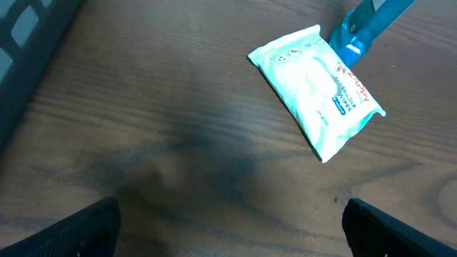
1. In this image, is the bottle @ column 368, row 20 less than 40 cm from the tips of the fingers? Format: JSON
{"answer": true}
